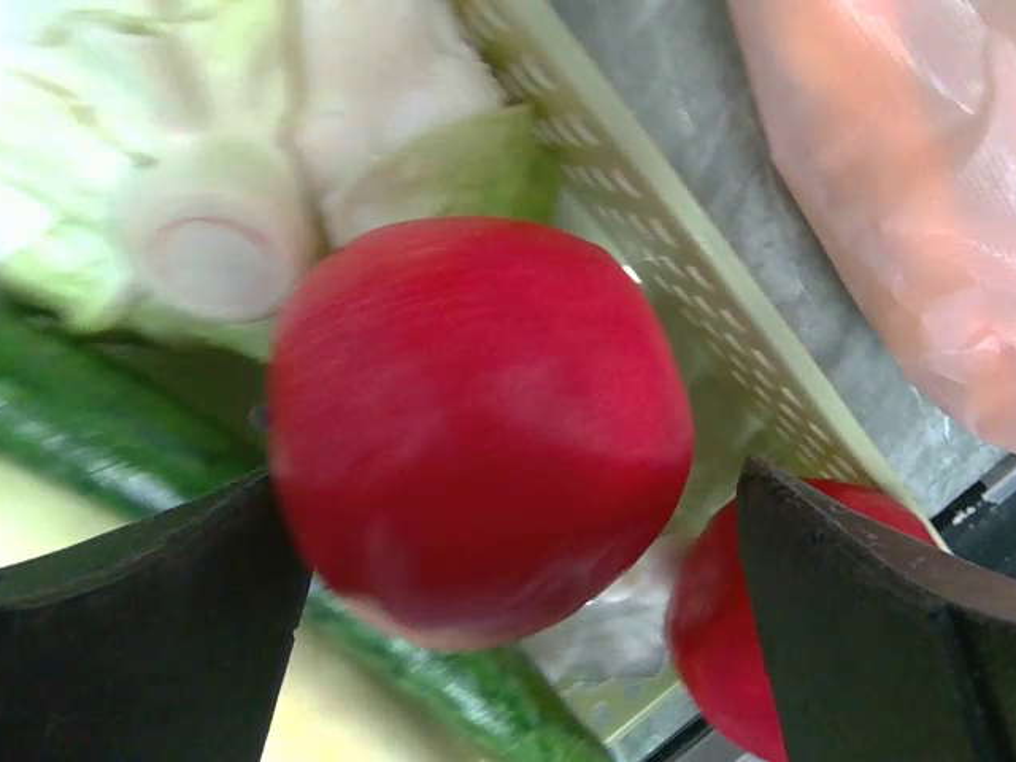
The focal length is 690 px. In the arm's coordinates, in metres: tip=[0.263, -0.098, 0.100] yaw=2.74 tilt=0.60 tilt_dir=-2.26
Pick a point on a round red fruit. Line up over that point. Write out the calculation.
Round red fruit: pixel (475, 421)
Going straight down, the gripper lands at: (530, 465)
Error right in the image ≈ -0.014 m
Error up in the image ≈ 0.027 m
Image right, in the arm's axes = (cos(yaw), sin(yaw)) = (cos(2.74), sin(2.74)) = (-0.920, 0.391)
Image up, in the arm's axes = (-sin(yaw), cos(yaw)) = (-0.391, -0.920)
Move = error right · image right + error up · image up = -0.014 · (-0.920, 0.391) + 0.027 · (-0.391, -0.920) = (0.002, -0.030) m
Goal = tip + move = (0.263, -0.098) + (0.002, -0.030) = (0.265, -0.128) m
Distance to move = √(0.002² + (-0.030)²) = 0.030 m
Lined up before the move (within 0.02 m)? 0.030 ≥ 0.02, so no
